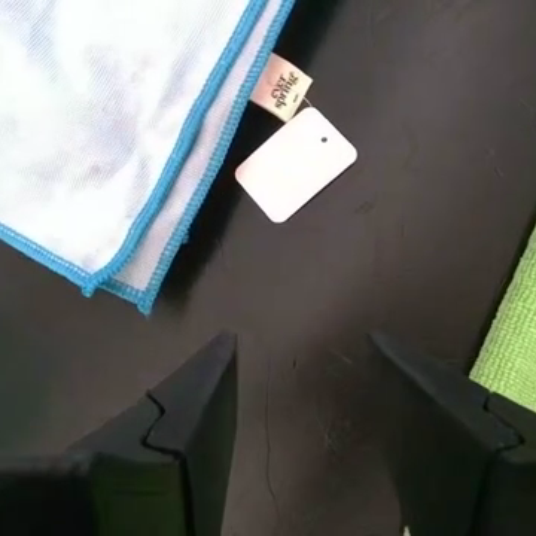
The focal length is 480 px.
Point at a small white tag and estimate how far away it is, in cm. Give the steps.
Position in the image: (283, 82)
Edges: (270, 110), (293, 65)
Size in the image = √((293 - 270)² + (110 - 65)²) = 51 px
Physical size ≈ 2.4 cm
Depth = focal length · physical size / size in the image = 480 · 2.4 / 51 = 22.6 cm
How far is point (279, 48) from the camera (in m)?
0.238
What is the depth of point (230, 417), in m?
0.091
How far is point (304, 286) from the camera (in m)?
0.220
